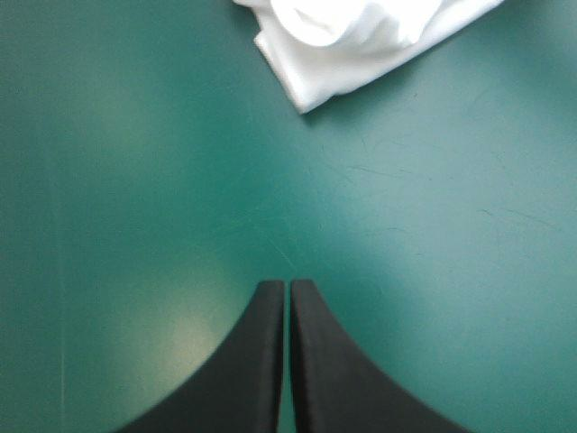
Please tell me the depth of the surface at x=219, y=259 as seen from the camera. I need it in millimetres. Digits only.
333
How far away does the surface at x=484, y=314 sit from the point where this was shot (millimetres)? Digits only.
296
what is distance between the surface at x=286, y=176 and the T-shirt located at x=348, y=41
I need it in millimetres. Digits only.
109
